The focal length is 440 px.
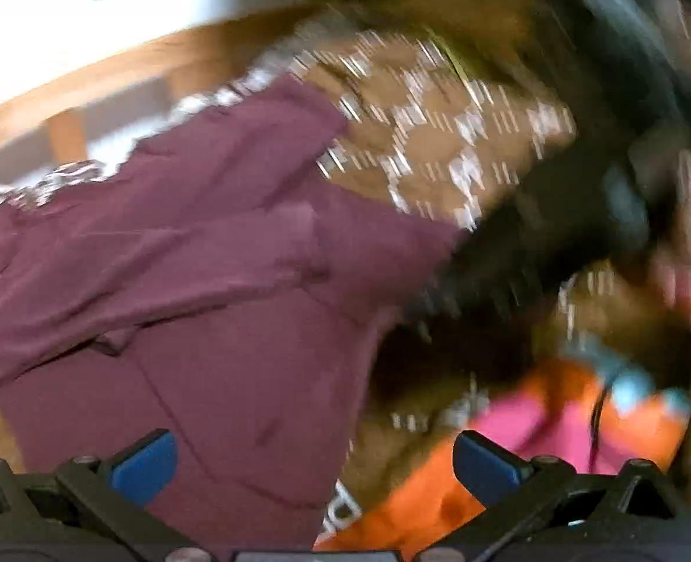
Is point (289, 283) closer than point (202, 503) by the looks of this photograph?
No

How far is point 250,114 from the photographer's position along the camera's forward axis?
41.7cm

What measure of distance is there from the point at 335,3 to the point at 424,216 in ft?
1.35

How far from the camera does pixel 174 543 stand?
0.186 feet

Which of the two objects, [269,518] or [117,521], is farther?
[269,518]

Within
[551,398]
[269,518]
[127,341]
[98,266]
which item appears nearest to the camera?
[269,518]

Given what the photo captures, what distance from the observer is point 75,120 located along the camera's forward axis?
0.46 m

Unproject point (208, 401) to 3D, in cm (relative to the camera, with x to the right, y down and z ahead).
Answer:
(-7.8, 6.8, 23.4)

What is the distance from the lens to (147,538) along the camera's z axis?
57 mm

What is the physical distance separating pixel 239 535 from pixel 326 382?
9.9 centimetres

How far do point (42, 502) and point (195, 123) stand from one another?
0.45 meters

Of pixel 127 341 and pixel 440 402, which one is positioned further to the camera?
pixel 127 341

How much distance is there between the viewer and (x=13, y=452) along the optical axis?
0.657 ft

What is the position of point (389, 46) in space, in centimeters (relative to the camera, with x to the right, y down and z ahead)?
(5.6, -27.9, 46.4)

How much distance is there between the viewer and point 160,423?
0.730 ft

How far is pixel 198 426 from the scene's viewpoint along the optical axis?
0.22 meters

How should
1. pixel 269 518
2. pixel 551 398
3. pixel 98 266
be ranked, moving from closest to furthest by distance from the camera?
pixel 269 518, pixel 551 398, pixel 98 266

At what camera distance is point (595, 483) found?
0.08 m

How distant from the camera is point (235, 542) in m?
0.17

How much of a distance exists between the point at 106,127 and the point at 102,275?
322 mm

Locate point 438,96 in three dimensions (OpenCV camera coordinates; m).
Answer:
(0.099, -0.196, 0.426)

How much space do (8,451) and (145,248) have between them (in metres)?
0.19

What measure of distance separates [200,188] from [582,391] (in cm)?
32.9
